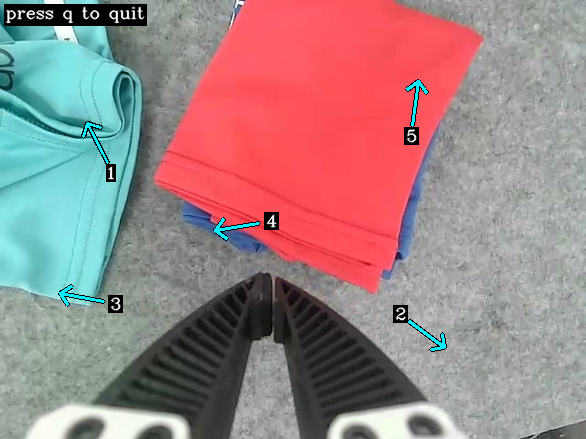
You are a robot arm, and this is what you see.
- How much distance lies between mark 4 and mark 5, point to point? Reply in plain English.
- The real-world distance between mark 4 and mark 5 is approximately 14.6 cm.
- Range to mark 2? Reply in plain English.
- From the lens, mark 2 is about 31.0 cm away.
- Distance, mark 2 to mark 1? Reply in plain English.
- The distance from mark 2 to mark 1 is 28.5 cm.
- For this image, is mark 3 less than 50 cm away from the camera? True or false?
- true
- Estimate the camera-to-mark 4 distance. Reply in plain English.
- From where the picture was taken, mark 4 is about 25.2 cm away.
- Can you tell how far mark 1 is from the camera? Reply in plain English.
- The depth of mark 1 is 24.1 cm.
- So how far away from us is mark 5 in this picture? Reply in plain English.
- Relative to the camera, mark 5 sits at a depth of 23.7 cm.
